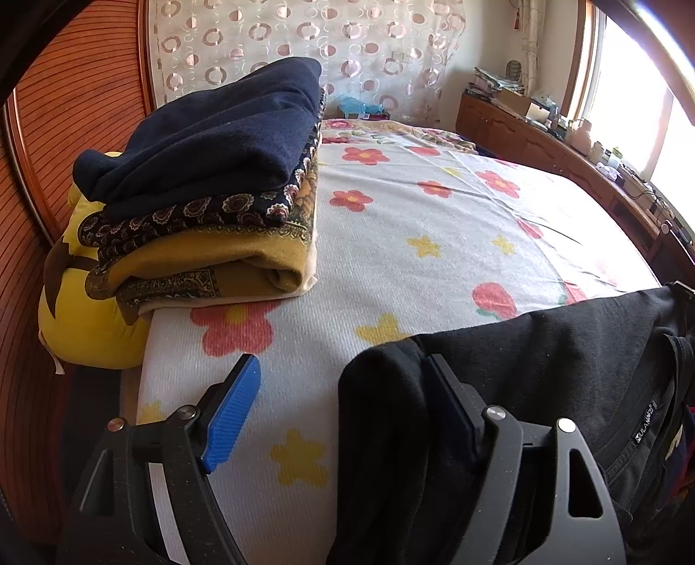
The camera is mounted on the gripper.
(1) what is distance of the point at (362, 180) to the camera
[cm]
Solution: 23.7 cm
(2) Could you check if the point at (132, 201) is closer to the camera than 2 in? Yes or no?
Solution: no
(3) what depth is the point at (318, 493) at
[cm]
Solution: 8.3 cm
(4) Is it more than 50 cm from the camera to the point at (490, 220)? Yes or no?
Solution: no
